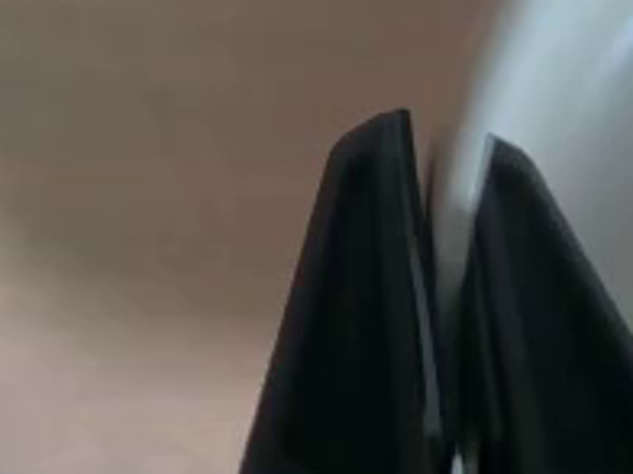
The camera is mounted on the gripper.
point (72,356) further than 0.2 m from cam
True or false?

False

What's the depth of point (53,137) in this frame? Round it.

0.12 m

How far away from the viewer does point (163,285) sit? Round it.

0.13 m

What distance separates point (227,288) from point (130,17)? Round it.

0.04 m

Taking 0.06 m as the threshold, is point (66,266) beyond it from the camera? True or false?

True

